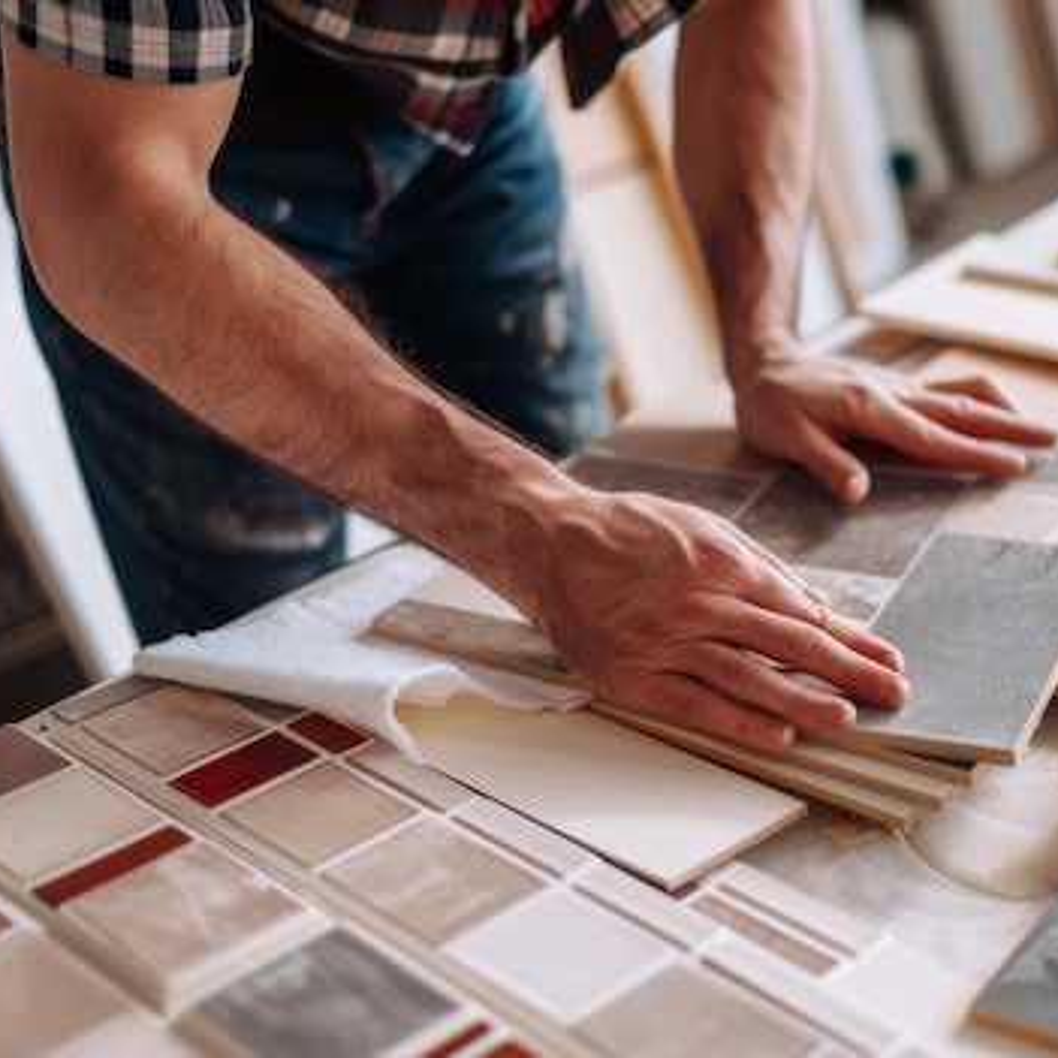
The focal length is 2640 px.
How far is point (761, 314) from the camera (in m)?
1.476
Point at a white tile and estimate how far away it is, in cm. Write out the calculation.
Pixel: (604, 785)
Edges: (399, 718), (773, 833)
Size in the image = √((773 - 399)² + (833 - 718)²) = 391 px
Real size ≈ 16.5 cm
Distance from the camera = focal length × real size / size in the image = 2640 × 16.5 / 391 = 111.4 cm
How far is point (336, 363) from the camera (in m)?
1.214
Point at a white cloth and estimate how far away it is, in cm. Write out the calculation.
Pixel: (342, 655)
Edges: (143, 649), (583, 691)
Size in the image = √((583 - 143)² + (691 - 649)²) = 442 px
Real size ≈ 20.0 cm
Distance from the camera = focal length × real size / size in the image = 2640 × 20.0 / 442 = 119.5 cm
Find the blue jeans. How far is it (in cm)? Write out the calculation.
Pixel: (408, 284)
Edges: (100, 525), (559, 164)
Size in the image = √((559 - 100)² + (525 - 164)²) = 584 px
Real size ≈ 34.4 cm
Distance from the camera = focal length × real size / size in the image = 2640 × 34.4 / 584 = 155.5 cm
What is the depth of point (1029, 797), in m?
1.110
